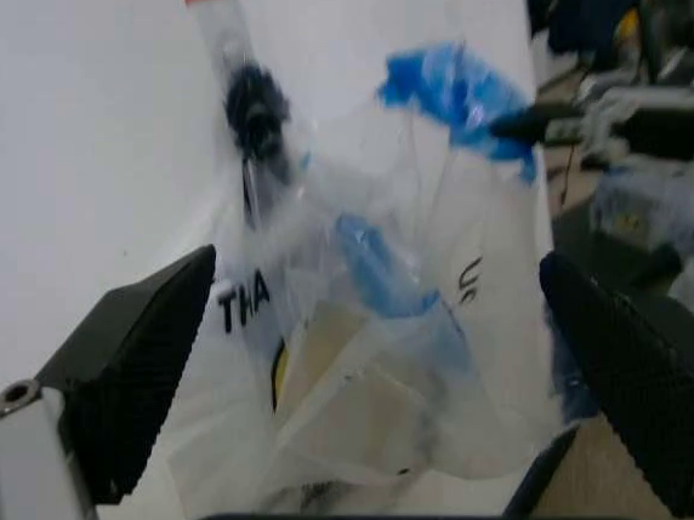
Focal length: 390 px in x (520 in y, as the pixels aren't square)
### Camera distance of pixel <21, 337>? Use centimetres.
Relative to the camera, pixel <21, 337> sits at a depth of 26.6 cm.

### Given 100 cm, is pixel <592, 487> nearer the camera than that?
Yes.

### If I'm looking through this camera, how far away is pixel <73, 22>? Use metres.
Relative to the camera, pixel <73, 22> sits at a depth of 0.278 m.

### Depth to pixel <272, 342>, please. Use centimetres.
The estimated depth of pixel <272, 342> from the camera is 36.6 cm.

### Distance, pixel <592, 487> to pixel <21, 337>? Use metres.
As the crow flies, pixel <592, 487> to pixel <21, 337> is 0.823 m.

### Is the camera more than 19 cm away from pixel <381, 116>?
Yes.

